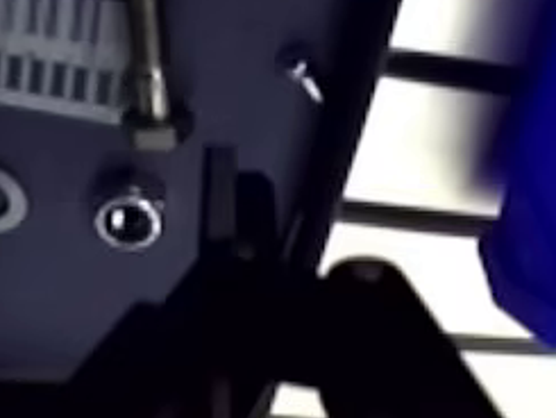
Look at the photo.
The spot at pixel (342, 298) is 12 centimetres above the table.
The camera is 20 centimetres above the table.
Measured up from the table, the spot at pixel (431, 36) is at 0 centimetres.
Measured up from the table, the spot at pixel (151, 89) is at 2 centimetres.
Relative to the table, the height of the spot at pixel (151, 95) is 2 centimetres.
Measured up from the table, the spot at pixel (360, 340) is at 12 centimetres.
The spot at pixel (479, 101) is 0 centimetres above the table.
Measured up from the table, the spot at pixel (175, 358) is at 13 centimetres.
